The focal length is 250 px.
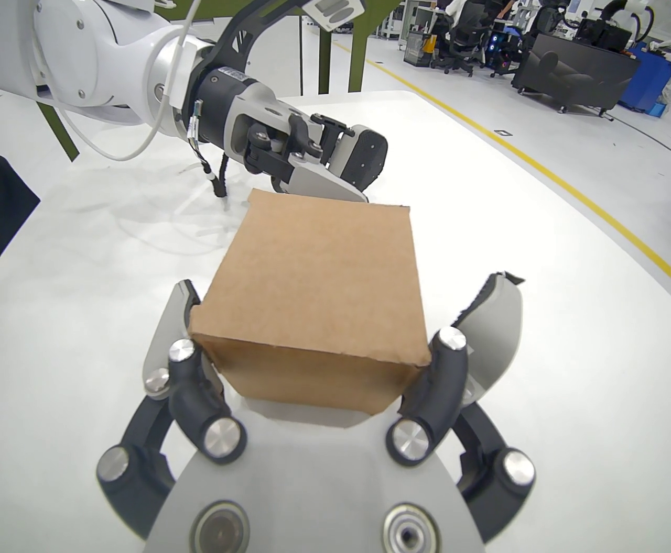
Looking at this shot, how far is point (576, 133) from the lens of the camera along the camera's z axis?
2084 mm

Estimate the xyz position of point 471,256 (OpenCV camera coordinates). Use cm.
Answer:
(12.7, -0.7, 21.1)

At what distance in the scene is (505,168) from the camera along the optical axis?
1.011 feet

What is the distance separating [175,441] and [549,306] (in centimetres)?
26.3

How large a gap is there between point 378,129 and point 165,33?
299mm

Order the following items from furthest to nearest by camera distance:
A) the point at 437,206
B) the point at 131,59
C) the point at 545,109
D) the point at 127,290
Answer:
the point at 545,109, the point at 437,206, the point at 127,290, the point at 131,59

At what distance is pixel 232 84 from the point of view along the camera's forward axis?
0.167 meters

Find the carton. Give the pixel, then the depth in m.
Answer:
(320,283), 0.093 m

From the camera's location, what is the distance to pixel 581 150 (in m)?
1.860

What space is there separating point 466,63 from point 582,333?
4.637m

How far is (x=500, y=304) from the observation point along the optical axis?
0.076 meters

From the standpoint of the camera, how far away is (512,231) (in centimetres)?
23.1

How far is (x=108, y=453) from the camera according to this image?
6.2cm

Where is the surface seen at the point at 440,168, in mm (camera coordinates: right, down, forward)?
(147, -120, 305)

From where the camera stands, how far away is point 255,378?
0.106m

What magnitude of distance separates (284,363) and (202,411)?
0.096 feet

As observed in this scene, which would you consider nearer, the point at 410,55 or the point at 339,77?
the point at 339,77

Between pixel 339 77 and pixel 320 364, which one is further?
pixel 339 77
